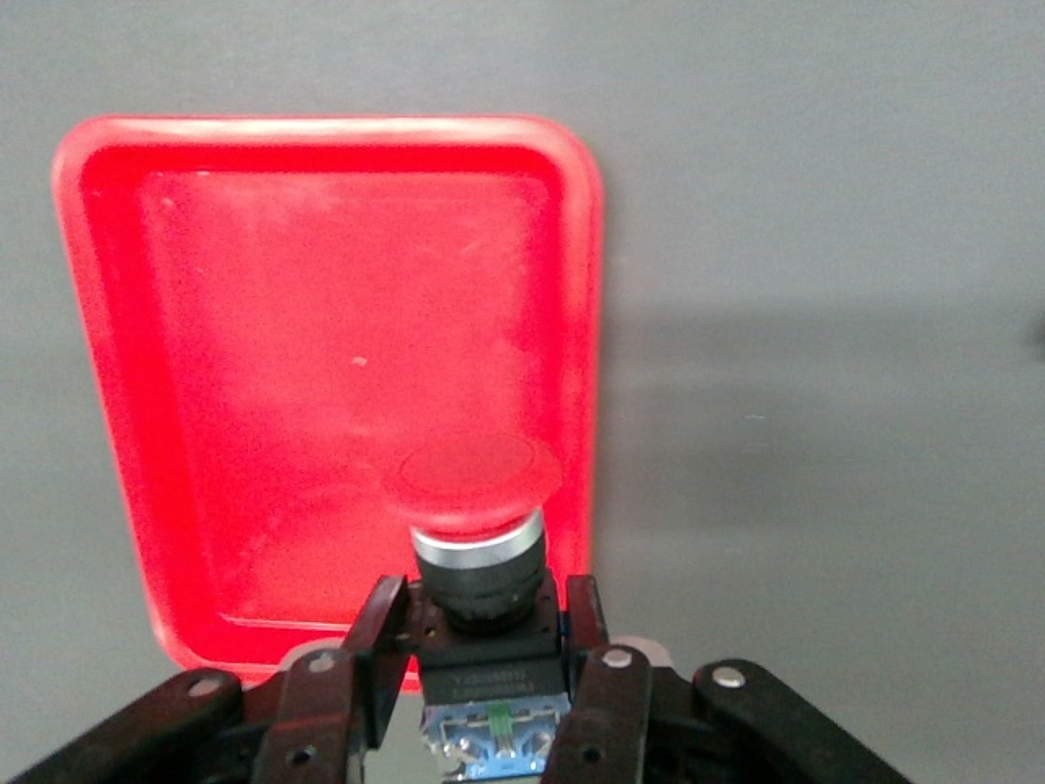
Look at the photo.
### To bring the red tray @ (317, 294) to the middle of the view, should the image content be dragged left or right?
right

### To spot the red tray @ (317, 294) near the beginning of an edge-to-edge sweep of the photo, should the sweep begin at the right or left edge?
left

